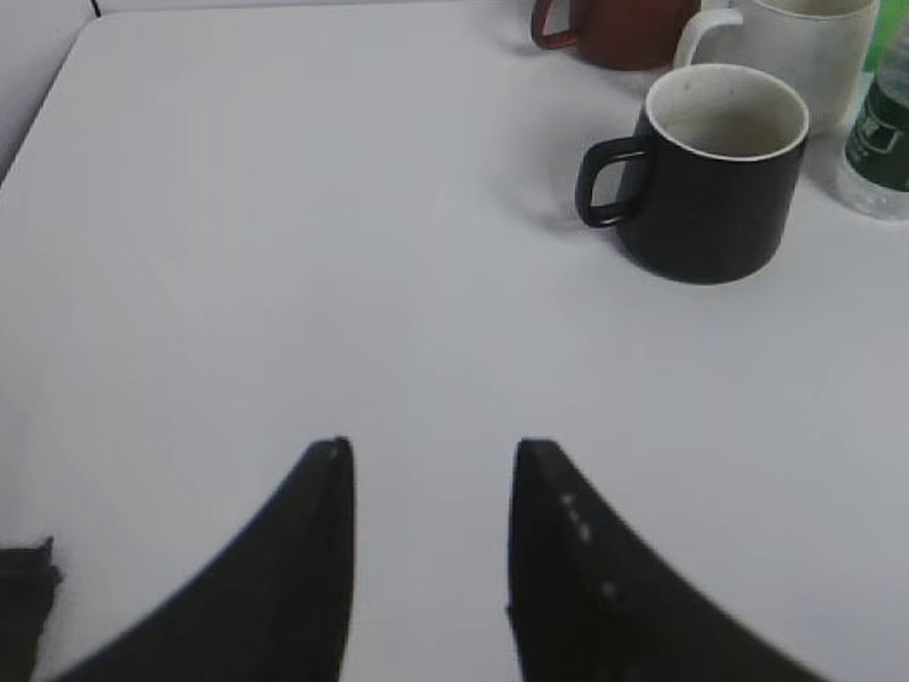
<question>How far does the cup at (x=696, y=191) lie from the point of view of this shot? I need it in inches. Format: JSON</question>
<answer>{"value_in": 16}</answer>
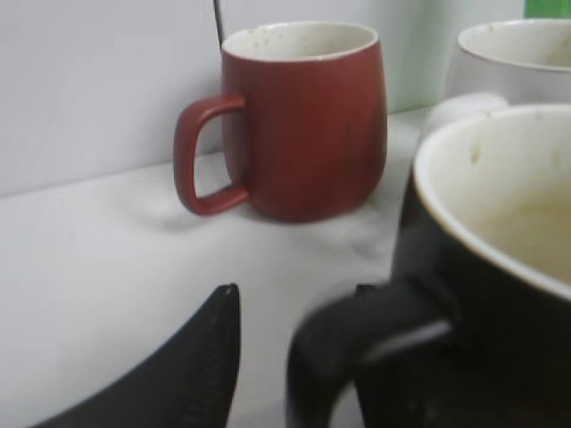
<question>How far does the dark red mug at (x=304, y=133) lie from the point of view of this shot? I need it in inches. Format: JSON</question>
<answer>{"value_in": 8}</answer>
